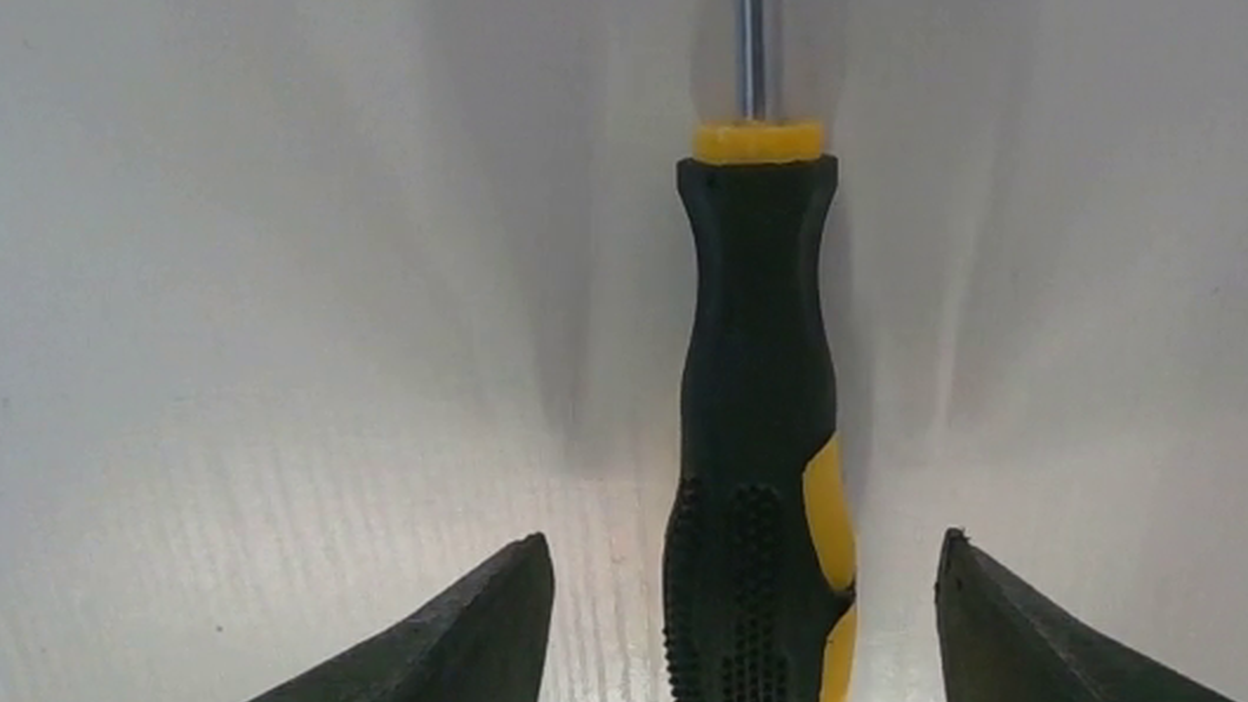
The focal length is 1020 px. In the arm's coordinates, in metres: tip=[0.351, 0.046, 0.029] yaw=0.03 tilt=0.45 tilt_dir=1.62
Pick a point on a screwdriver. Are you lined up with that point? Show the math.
Screwdriver: at (761, 533)
Where the gripper would land: (741, 556)
Offset right in the picture ≈ 0.003 m
Offset up in the picture ≈ 0.008 m
Picture right, in the arm's axes = (cos(yaw), sin(yaw)) = (cos(0.03), sin(0.03)) = (1.000, 0.030)
Picture up, in the arm's axes = (-sin(yaw), cos(yaw)) = (-0.030, 1.000)
Move = offset right · picture right + offset up · picture up = 0.003 · (1.000, 0.030) + 0.008 · (-0.030, 1.000) = (0.003, 0.008) m
Target = tip + move = (0.351, 0.046) + (0.003, 0.008) = (0.354, 0.054) m
Distance to move = √(0.003² + 0.008²) = 0.009 m
Lined up (within 0.02 m)? 0.009 < 0.02, so yes
